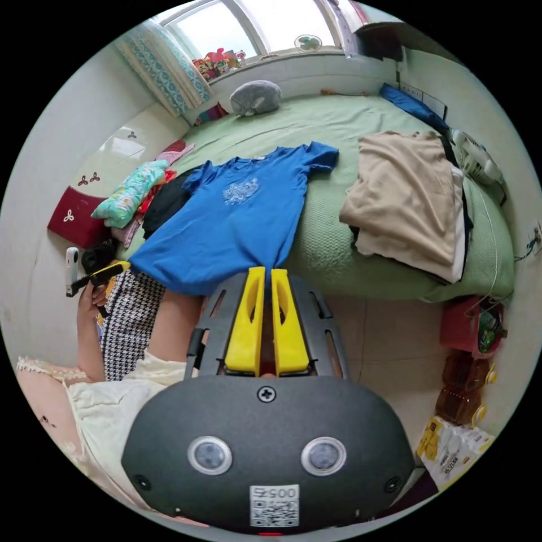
Q1. What's the length of the vector from the surface at <161, 192> to the surface at <377, 275>?
A1. roughly 89.8 centimetres

Q2. Estimate depth: the surface at <152, 381>.
A2. I'd estimate 28.7 centimetres.

Q3. Estimate the distance between the camera and the surface at <375, 280>.
A3. Maybe 29.0 centimetres.

